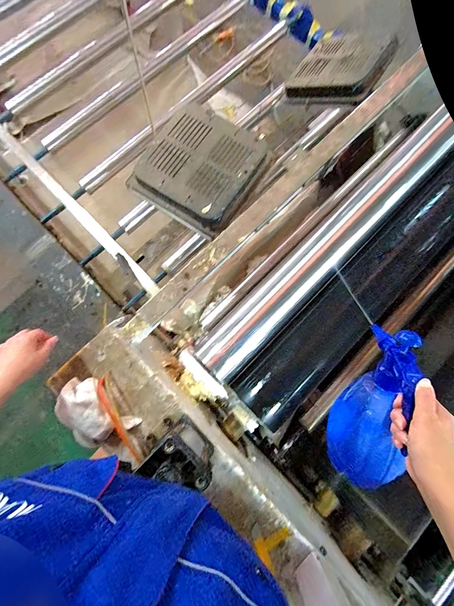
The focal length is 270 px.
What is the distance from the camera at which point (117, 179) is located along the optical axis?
180.6cm

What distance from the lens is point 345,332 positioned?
795 mm

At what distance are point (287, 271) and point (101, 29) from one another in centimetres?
167.6

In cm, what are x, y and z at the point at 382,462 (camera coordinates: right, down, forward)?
(24.4, 25.1, 42.0)

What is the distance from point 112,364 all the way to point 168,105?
8.123ft

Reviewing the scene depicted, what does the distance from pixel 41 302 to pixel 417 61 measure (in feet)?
7.016

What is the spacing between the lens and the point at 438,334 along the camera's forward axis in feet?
3.341

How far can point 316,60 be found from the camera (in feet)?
2.842

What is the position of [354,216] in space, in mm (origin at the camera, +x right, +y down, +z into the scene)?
(413, -280, 866)

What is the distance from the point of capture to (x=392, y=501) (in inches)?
30.59

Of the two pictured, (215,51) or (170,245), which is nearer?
(170,245)

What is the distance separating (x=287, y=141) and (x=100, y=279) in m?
1.016

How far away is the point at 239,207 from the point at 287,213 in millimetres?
631

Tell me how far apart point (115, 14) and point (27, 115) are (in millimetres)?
965

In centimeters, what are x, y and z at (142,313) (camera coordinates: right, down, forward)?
(-19.8, 2.4, 62.6)

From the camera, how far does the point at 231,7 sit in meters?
1.242

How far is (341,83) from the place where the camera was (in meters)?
0.792

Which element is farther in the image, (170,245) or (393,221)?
(170,245)

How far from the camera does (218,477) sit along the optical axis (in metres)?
0.546

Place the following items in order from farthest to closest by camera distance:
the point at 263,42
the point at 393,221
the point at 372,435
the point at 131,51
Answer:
the point at 131,51 > the point at 263,42 > the point at 393,221 > the point at 372,435

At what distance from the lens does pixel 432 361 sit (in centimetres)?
95.7

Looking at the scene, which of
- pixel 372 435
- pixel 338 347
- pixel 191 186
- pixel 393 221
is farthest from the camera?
pixel 393 221
